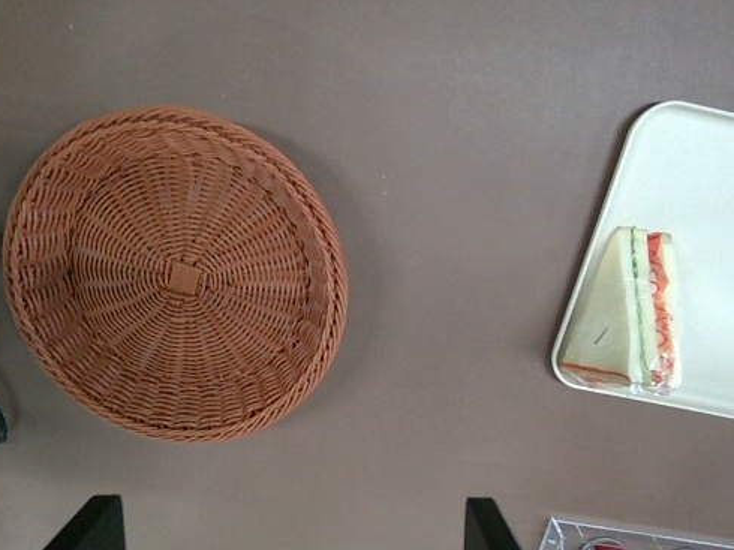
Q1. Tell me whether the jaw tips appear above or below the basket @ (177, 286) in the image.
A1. below

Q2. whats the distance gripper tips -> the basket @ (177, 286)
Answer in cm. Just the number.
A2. 40.3

